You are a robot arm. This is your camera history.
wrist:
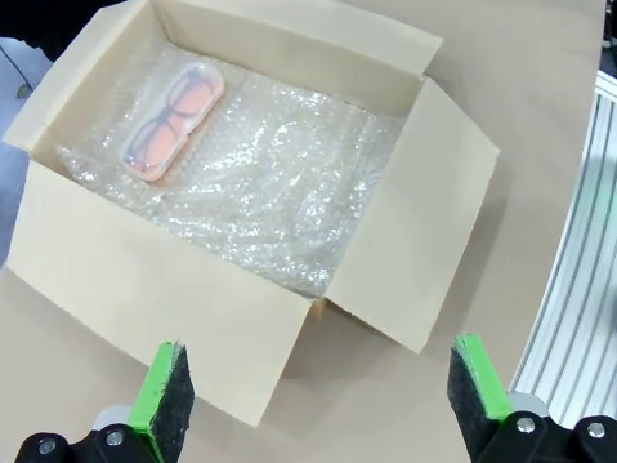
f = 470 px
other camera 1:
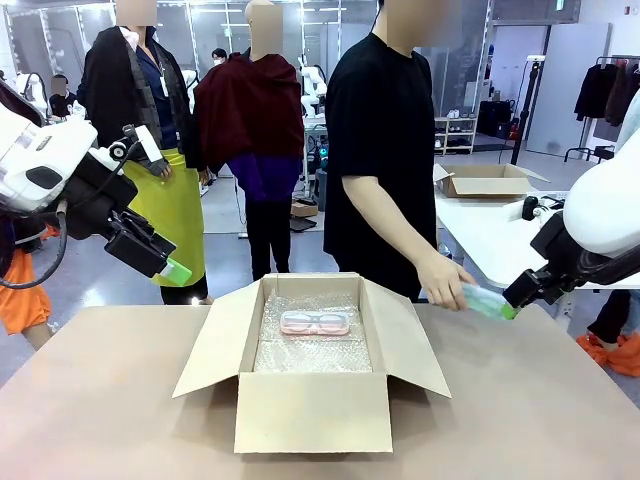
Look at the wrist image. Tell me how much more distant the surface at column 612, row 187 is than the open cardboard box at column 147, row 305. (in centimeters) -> 26.0cm
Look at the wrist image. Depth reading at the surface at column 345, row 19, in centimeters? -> 52.2cm
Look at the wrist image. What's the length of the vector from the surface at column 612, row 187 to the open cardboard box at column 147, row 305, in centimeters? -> 72.8cm
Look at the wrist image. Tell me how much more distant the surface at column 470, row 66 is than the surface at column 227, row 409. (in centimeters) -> 16.9cm
